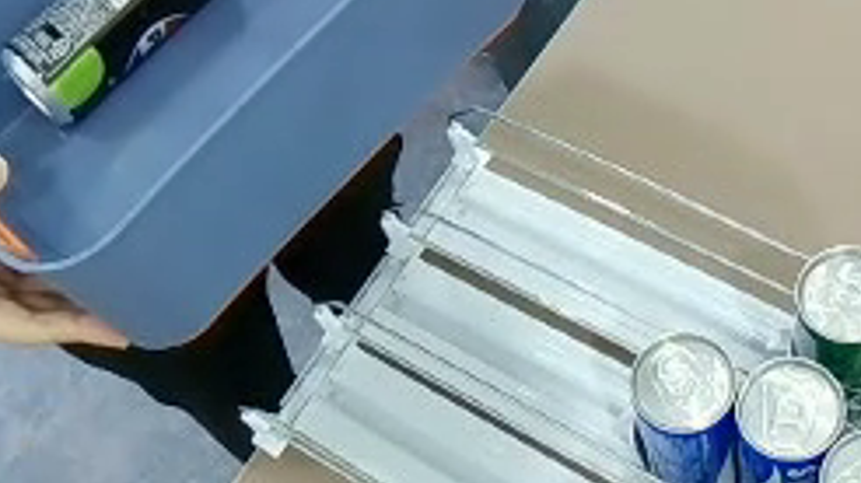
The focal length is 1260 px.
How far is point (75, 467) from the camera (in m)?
1.815
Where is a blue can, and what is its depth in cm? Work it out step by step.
Position in the image: (684, 376)
Opposite edges: (635, 418), (733, 418)
Apparent size = 733 − 635 = 98 px
Real size ≈ 4.6 cm
Distance from the camera = focal length × real size ÷ apparent size = 1260 × 4.6 ÷ 98 = 59.1 cm
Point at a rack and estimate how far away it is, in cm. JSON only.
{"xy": [460, 393], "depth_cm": 75.7}
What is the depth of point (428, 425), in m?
0.752
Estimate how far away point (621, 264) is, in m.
0.770
